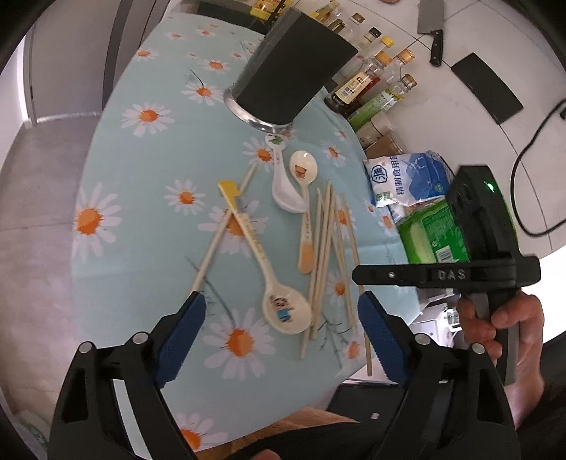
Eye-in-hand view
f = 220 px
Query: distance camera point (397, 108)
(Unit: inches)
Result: around 16.1 in
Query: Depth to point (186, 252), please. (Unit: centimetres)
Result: around 16.1 cm
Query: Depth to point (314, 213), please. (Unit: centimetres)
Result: around 26.4 cm
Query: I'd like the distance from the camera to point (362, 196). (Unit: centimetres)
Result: around 35.2 cm
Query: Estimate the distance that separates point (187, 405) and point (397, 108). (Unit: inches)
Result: around 24.6 in
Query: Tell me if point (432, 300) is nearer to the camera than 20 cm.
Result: nope
